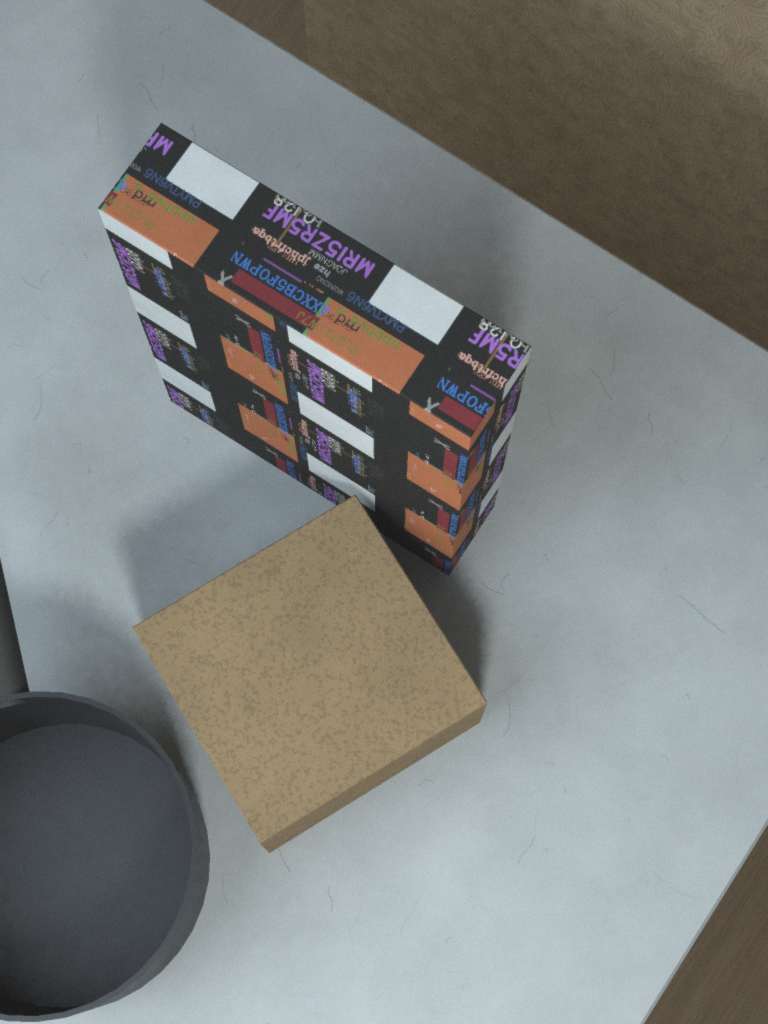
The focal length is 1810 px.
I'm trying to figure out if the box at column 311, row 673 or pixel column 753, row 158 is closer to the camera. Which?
In the comparison between the box at column 311, row 673 and pixel column 753, row 158, the closer to the camera is the box at column 311, row 673.
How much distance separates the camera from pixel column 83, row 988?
The z-distance from the camera to pixel column 83, row 988 is 1.012 m.
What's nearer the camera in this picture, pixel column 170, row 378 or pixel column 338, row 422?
Pixel column 170, row 378 and pixel column 338, row 422 differ in depth, and the closer of them is pixel column 338, row 422.
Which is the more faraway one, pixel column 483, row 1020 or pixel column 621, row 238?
Between pixel column 483, row 1020 and pixel column 621, row 238, the more distant from the lens is pixel column 621, row 238.
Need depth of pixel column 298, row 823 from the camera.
The camera is separated from pixel column 298, row 823 by 0.975 m.
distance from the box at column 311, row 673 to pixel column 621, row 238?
From the box at column 311, row 673 to pixel column 621, row 238 it is 0.969 m.
